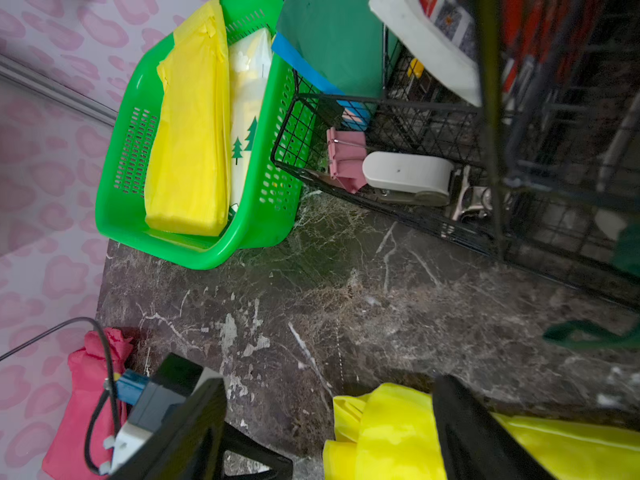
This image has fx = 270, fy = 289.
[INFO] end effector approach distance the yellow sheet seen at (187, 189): 0.259 m.
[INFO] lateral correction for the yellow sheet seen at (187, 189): 0.171 m to the left.
